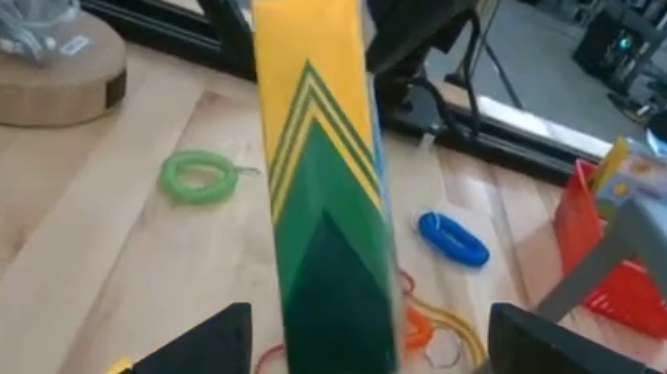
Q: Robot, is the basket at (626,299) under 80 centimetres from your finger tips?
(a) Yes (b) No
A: a
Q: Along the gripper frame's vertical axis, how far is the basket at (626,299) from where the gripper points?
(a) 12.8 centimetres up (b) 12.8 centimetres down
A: b
